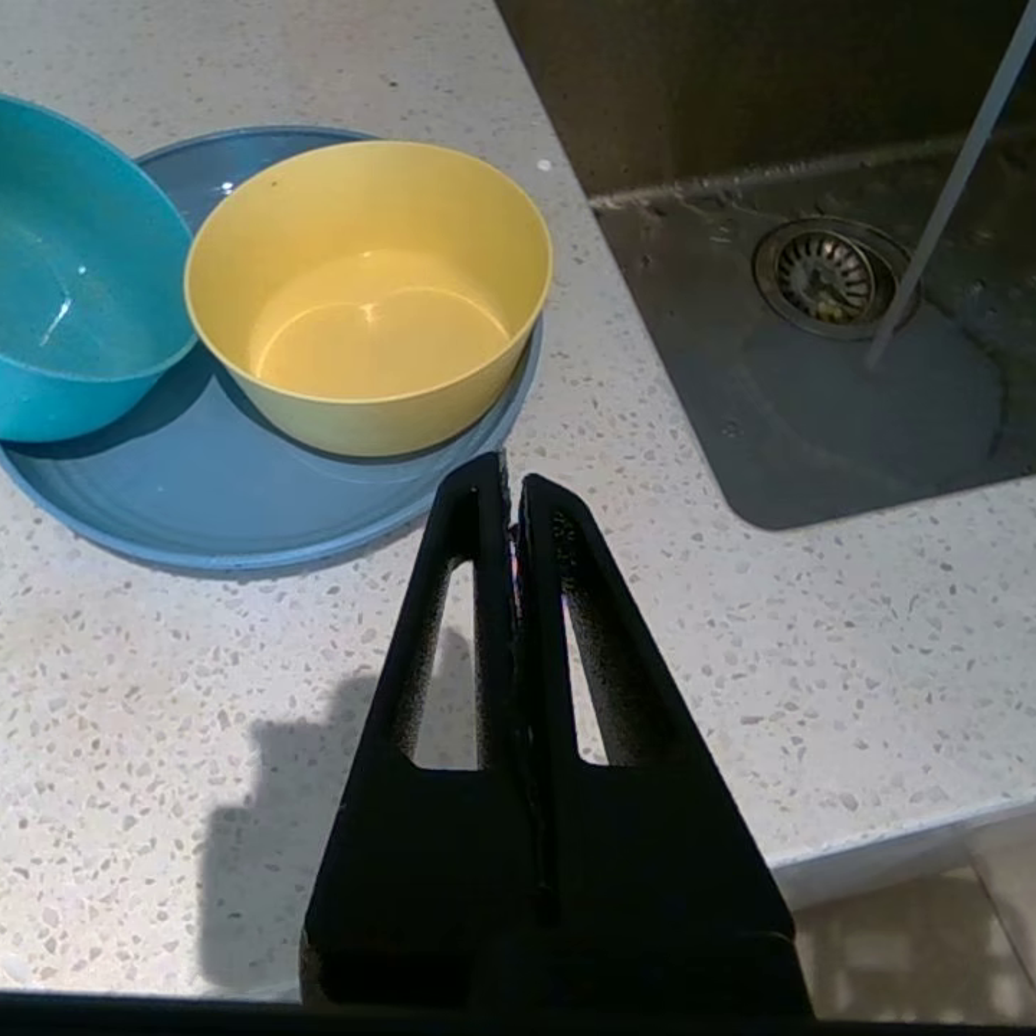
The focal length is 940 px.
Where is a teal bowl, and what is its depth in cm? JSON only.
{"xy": [10, 239], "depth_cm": 32.1}
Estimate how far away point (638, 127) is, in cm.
61.0
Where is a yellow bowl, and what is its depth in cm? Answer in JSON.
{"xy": [369, 264], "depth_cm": 34.8}
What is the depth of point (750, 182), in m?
0.651
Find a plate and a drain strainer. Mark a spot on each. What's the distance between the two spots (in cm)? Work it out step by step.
Plate: at (189, 487), depth ≈ 31.5 cm
Drain strainer: at (829, 261), depth ≈ 61.2 cm
Difference across the image ≈ 38.5 cm
Depth difference = 61.2 − 31.5 = 29.7 cm
Total distance = √(difference across the image² + depth difference²) = √(38.5² + 29.7²) = 48.6 cm
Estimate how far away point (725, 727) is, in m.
0.283
